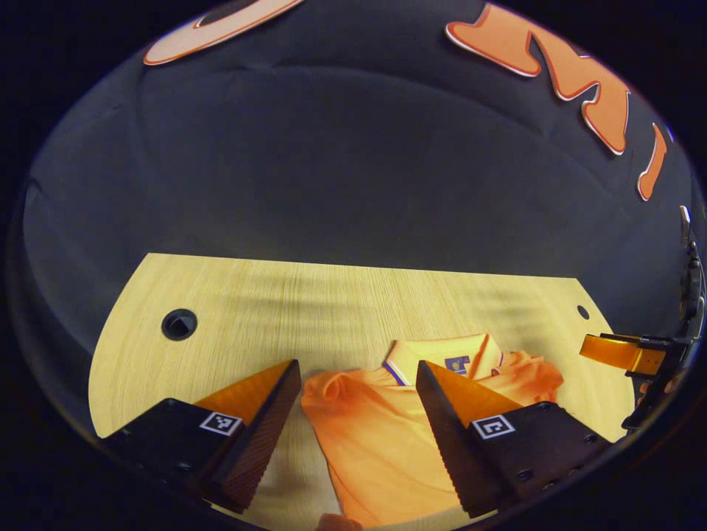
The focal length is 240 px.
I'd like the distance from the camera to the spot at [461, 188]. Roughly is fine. 11 inches
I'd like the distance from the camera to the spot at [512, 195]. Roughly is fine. 11 inches
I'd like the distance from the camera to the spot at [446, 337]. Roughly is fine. 12 inches
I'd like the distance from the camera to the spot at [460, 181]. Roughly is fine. 11 inches
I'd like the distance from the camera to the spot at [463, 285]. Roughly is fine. 16 inches
